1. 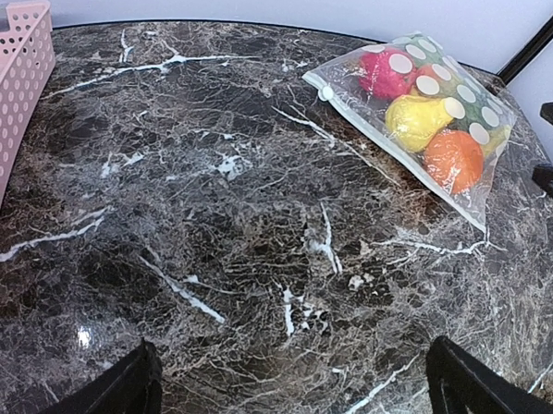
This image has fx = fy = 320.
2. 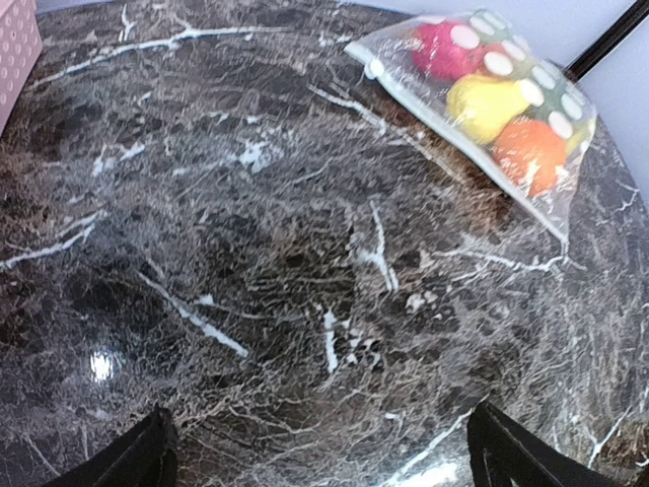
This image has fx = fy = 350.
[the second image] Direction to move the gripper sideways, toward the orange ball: right.
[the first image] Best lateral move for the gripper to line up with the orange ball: right.
